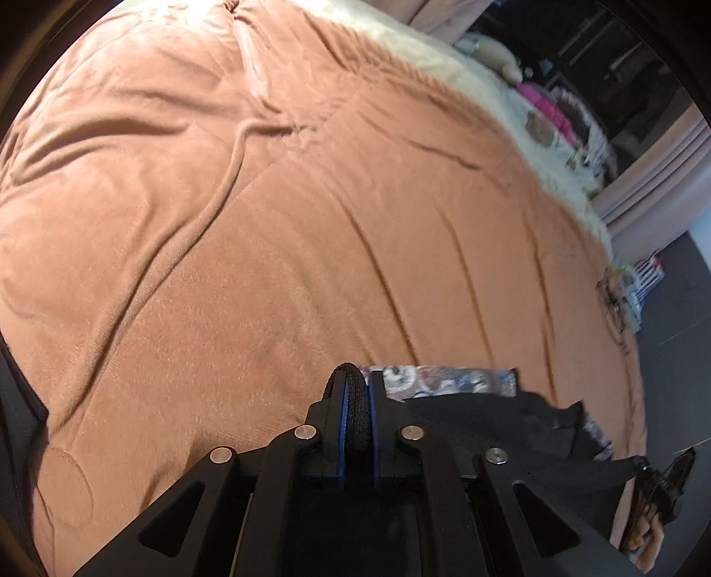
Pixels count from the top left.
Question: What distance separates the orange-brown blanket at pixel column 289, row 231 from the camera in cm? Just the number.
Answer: 20.5

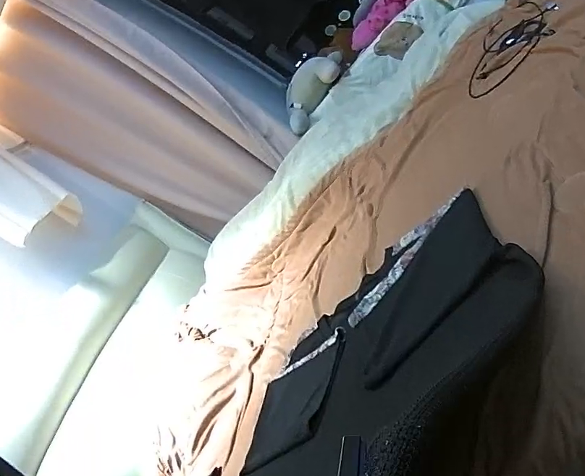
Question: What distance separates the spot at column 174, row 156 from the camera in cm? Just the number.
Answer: 196.3

